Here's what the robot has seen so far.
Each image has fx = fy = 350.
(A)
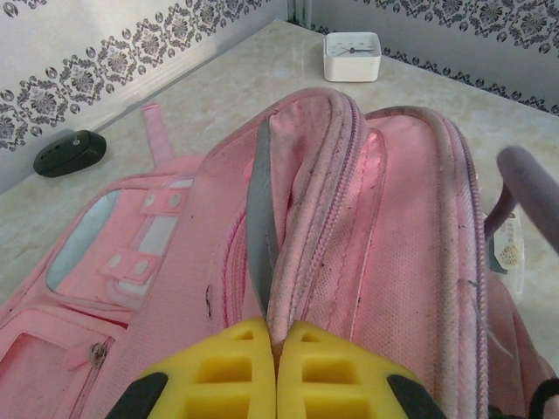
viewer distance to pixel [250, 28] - 66 cm
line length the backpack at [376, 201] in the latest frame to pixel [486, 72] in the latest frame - 60 cm
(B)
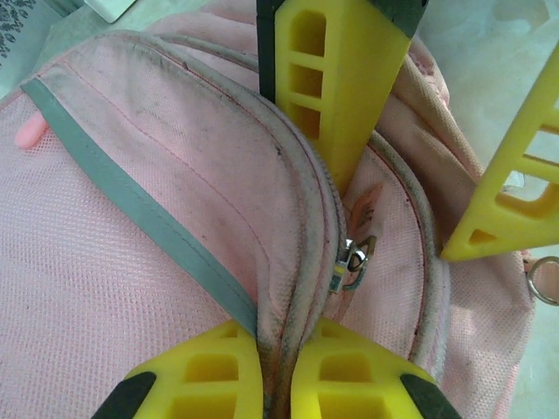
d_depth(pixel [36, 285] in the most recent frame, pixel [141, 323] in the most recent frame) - 2 cm
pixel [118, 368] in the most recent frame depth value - 11 cm
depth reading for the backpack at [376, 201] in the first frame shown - 12 cm
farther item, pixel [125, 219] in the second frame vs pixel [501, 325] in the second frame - pixel [125, 219] in the second frame
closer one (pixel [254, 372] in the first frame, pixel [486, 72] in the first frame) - pixel [254, 372] in the first frame
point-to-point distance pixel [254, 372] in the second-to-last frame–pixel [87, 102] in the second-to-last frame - 54 cm
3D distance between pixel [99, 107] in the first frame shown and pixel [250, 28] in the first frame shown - 33 cm
